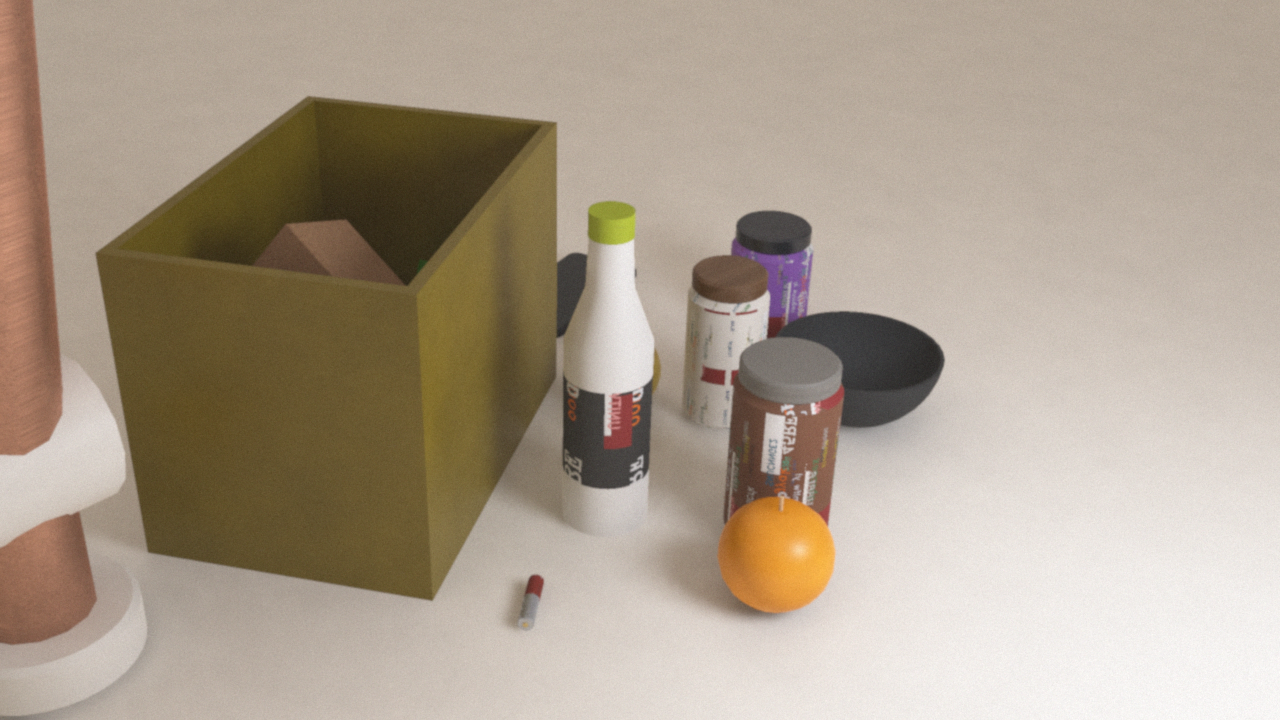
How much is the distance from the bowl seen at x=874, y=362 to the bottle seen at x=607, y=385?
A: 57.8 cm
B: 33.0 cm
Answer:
B: 33.0 cm
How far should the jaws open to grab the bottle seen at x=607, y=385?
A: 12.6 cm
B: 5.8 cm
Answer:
B: 5.8 cm
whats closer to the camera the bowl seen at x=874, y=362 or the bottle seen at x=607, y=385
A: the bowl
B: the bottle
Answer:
B: the bottle
